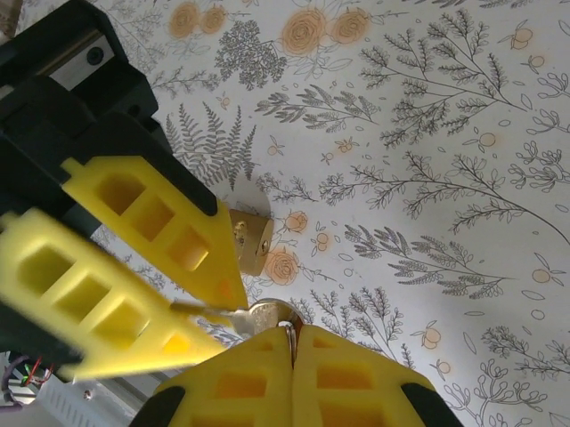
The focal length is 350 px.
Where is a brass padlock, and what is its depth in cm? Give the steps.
Position in the image: (250, 239)
Opposite edges: (250, 214), (260, 272)
Size in pixels = √((260 - 250)² + (272 - 214)²) = 59 px
Actual size ≈ 4.9 cm
Distance = focal length · actual size / size in pixels = 350 · 4.9 / 59 = 29.1 cm
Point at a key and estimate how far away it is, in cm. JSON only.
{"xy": [264, 313], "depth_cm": 9.7}
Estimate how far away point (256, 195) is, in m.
0.30
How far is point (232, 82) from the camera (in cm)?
32.4
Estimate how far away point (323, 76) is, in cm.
28.2
